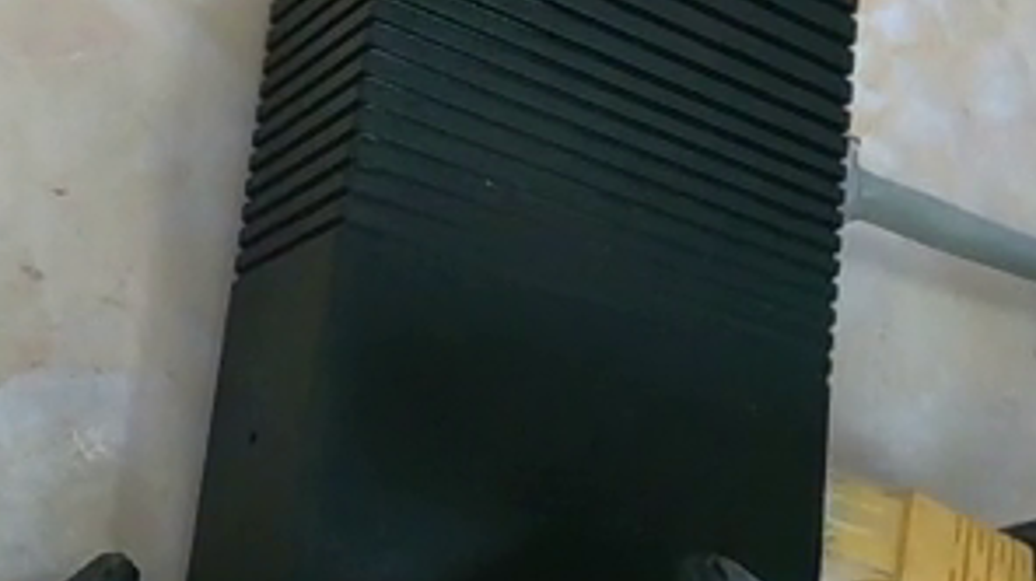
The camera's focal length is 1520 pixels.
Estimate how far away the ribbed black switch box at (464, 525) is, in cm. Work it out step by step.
Actual span ≈ 6.8 cm
Edges: (200, 497), (816, 564)
Span in the image = sqrt((816 - 200)^2 + (564 - 497)^2) = 620 px
Distance = focal length * actual span / span in the image = 1520 * 6.8 / 620 = 16.7 cm
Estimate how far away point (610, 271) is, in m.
0.159
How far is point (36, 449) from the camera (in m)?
0.153
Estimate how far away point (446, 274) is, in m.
0.149
